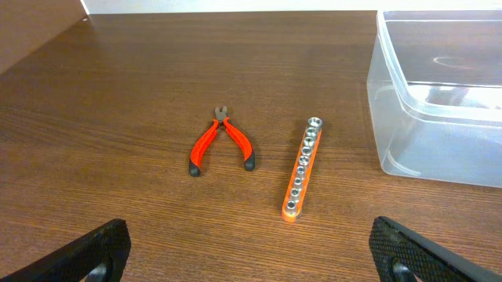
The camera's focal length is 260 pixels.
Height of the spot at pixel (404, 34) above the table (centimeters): 7.1
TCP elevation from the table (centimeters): 13.1
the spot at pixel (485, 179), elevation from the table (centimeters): 2.0
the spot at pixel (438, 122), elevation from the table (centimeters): 8.4
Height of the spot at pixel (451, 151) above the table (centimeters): 5.2
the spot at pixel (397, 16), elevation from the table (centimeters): 9.1
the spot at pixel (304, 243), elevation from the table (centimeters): 0.0
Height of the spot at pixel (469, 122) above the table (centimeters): 8.8
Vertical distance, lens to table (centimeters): 22.4
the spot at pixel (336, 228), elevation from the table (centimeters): 0.0
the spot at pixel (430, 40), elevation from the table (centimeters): 6.4
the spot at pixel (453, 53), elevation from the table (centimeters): 4.8
